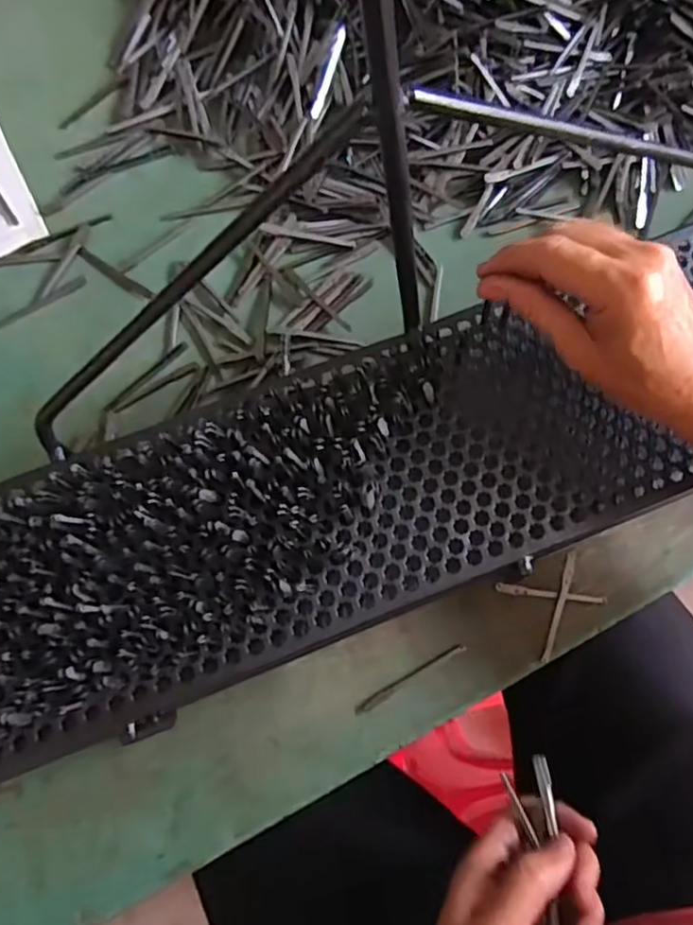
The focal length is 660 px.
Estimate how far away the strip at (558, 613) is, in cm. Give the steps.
Endpoints: (575, 550), (543, 664)
Actual size ≈ 7.0 cm
Apparent size = sqrt((575 - 543)^2 + (664 - 550)^2) = 118 px
Distance from the camera = focal length * actual size / apparent size = 660 * 7.0 / 118 = 39.2 cm
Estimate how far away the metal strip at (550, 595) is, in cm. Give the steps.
Endpoints: (494, 587), (606, 600)
Actual size ≈ 6.8 cm
Apparent size = sqrt((606 - 494)^2 + (600 - 587)^2) = 113 px
Distance from the camera = focal length * actual size / apparent size = 660 * 6.8 / 113 = 39.7 cm
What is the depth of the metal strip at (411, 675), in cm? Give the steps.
Endpoints: (355, 712), (462, 644)
Actual size ≈ 7.4 cm
Apparent size = sqrt((462 - 355)^2 + (712 - 644)^2) = 127 px
Distance from the camera = focal length * actual size / apparent size = 660 * 7.4 / 127 = 38.5 cm
